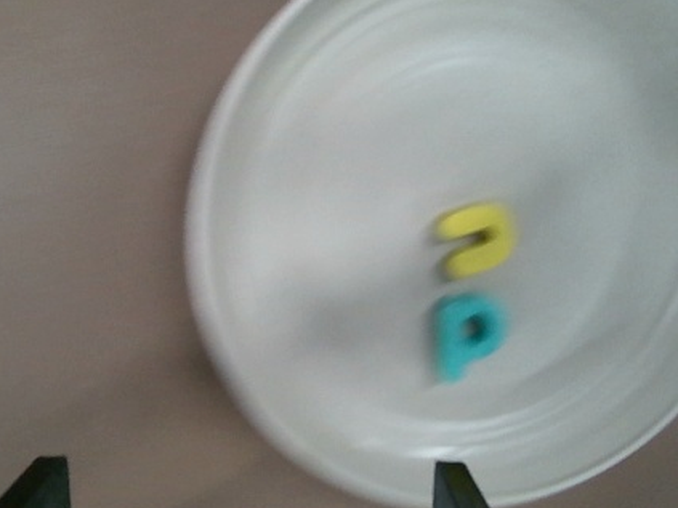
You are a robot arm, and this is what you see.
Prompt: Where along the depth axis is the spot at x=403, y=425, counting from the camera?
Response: 235 millimeters

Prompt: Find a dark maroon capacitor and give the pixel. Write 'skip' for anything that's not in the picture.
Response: skip

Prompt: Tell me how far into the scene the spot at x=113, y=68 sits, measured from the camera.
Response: 201 millimeters

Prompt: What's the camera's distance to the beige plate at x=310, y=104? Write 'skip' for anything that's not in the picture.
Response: 206 millimeters

